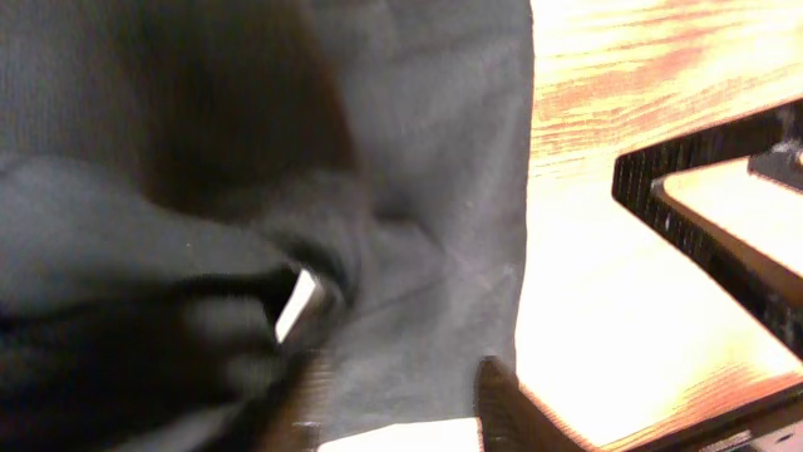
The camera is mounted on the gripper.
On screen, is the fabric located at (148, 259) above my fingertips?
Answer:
yes
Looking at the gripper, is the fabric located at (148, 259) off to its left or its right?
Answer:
left
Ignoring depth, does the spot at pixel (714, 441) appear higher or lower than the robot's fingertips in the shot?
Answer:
lower
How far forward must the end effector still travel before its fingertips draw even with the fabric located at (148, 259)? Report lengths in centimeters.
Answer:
7.2
